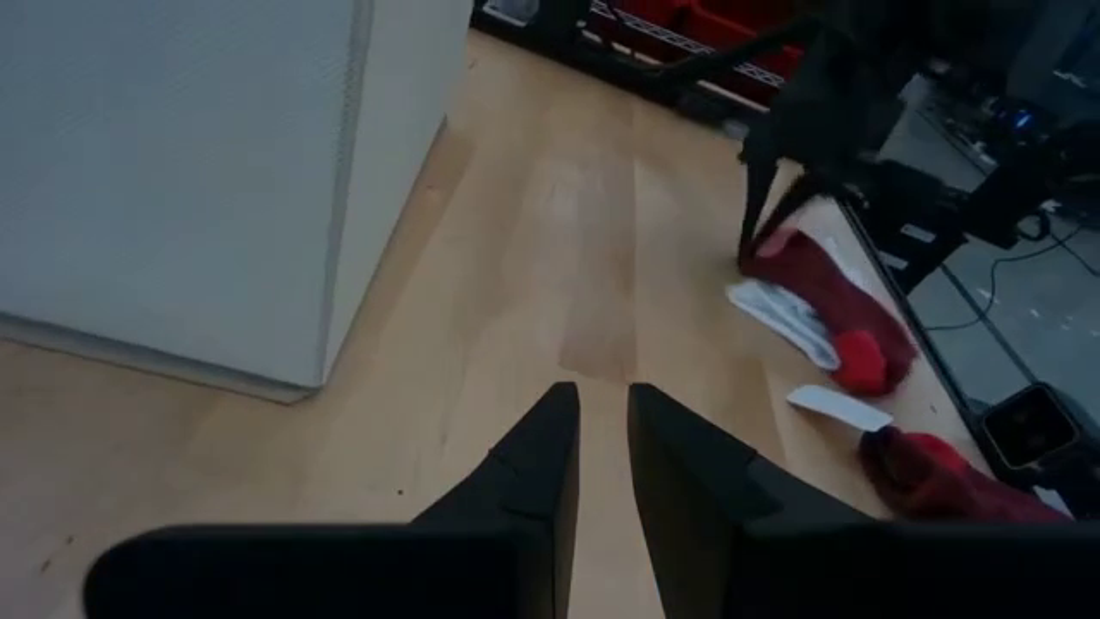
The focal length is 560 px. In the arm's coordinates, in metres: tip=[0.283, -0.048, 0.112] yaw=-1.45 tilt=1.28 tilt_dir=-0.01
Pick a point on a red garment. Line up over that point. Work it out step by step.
Red garment: at (793, 263)
Going straight down, the gripper lands: below the picture
Offset right in the picture ≈ 0.207 m
Offset up in the picture ≈ 0.270 m
Picture right, in the arm's axes = (cos(yaw), sin(yaw)) = (cos(-1.45), sin(-1.45)) = (0.121, -0.993)
Picture up, in the arm's axes = (-sin(yaw), cos(yaw)) = (0.993, 0.121)
Move = offset right · picture right + offset up · picture up = 0.207 · (0.121, -0.993) + 0.270 · (0.993, 0.121) = (0.293, -0.173) m
New position = tip + move = (0.283, -0.048) + (0.293, -0.173) = (0.576, -0.221) m
Distance to move = √(0.293² + (-0.173)²) = 0.340 m
Already lined up (within 0.02 m)? 0.340 ≥ 0.02, so no
